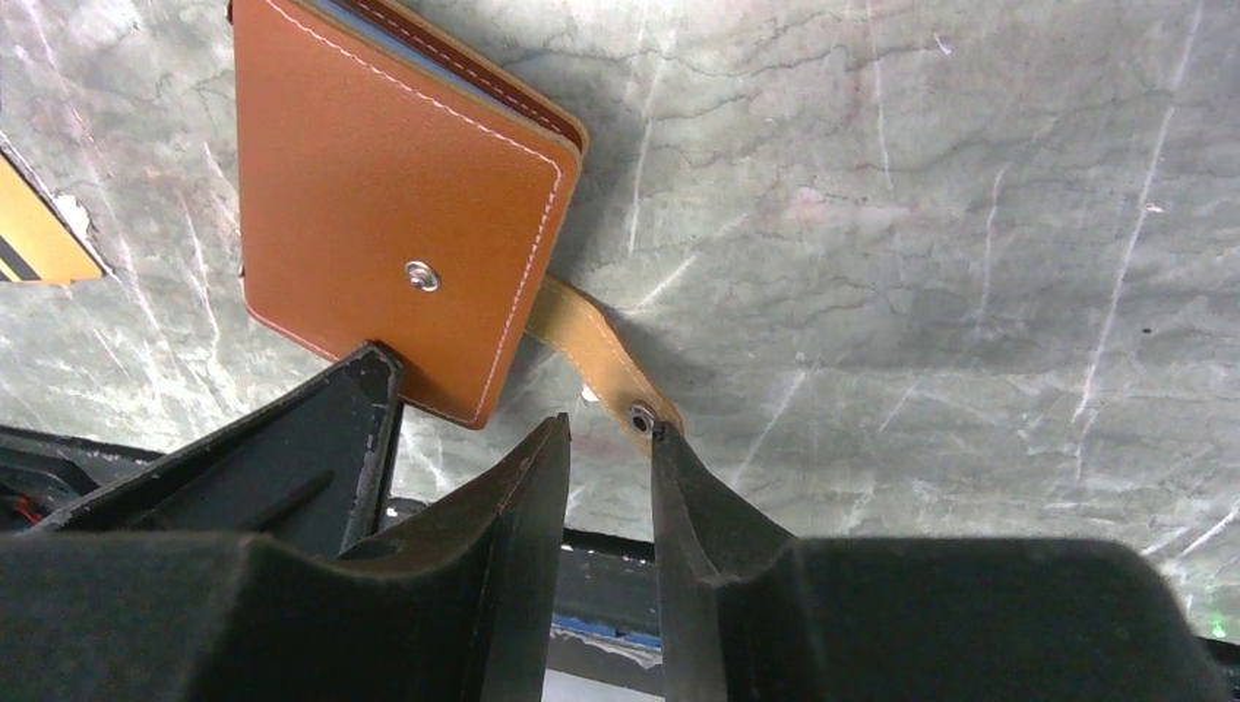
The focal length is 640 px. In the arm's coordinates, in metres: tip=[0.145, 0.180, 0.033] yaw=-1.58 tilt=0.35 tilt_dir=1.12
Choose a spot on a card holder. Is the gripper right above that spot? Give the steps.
Card holder: at (411, 157)
Where the gripper would land: (633, 373)
Error right in the picture: about -0.041 m
Error up in the picture: about 0.060 m
Picture right, in the arm's axes = (cos(yaw), sin(yaw)) = (cos(-1.58), sin(-1.58)) = (-0.009, -1.000)
Picture up, in the arm's axes = (-sin(yaw), cos(yaw)) = (1.000, -0.009)
Move = error right * picture right + error up * picture up = -0.041 * (-0.009, -1.000) + 0.060 * (1.000, -0.009) = (0.060, 0.040) m
New position = tip + move = (0.145, 0.180) + (0.060, 0.040) = (0.205, 0.220) m
Distance to move = sqrt(0.060^2 + 0.040^2) = 0.072 m
Lined up (within 0.02 m)? 0.072 >= 0.02, so no
